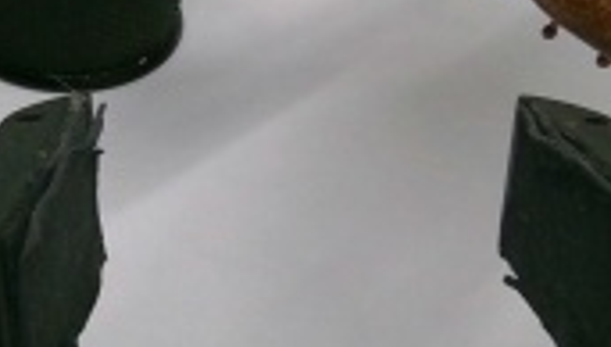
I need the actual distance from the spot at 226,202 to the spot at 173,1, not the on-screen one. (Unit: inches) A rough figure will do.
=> About 3 in
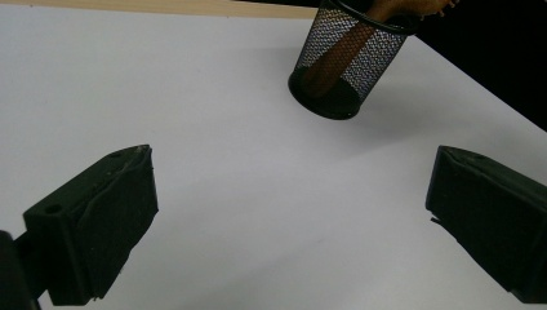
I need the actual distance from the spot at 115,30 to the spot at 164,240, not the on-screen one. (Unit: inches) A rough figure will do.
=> About 9 in
